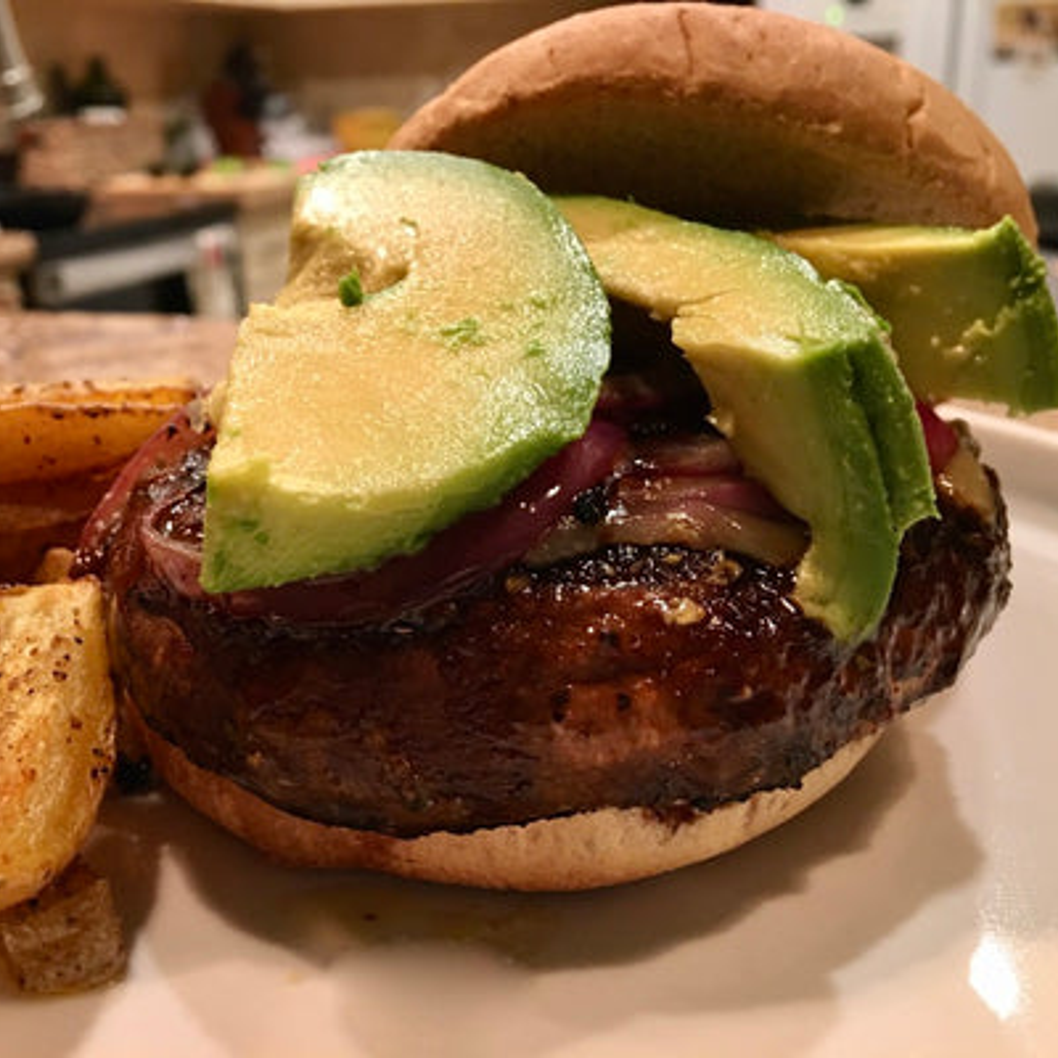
the sliced red onion at (445, 551) distance from viewpoint: 26.6 cm.
the bottom bun at (503, 847) distance from viewpoint: 28.3 cm.
distance from camera to the point at (411, 591): 26.7 cm.
camera depth of the avocado slice at (781, 392): 26.3 cm.
